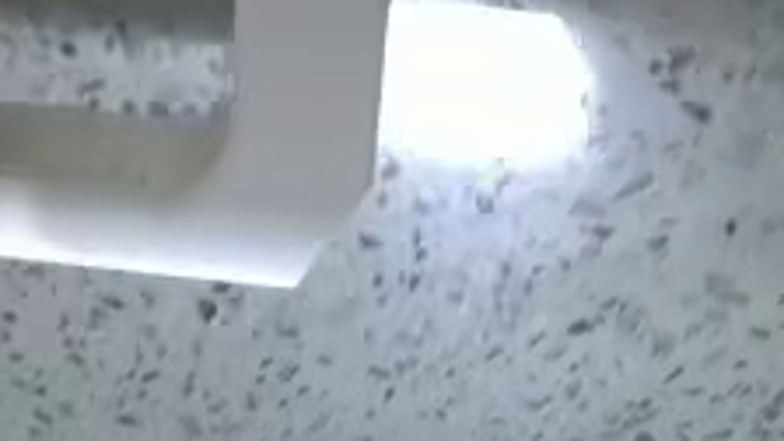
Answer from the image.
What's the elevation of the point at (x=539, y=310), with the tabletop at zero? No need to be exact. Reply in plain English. Relative to the tabletop, the height of the point at (x=539, y=310) is 0 centimeters.
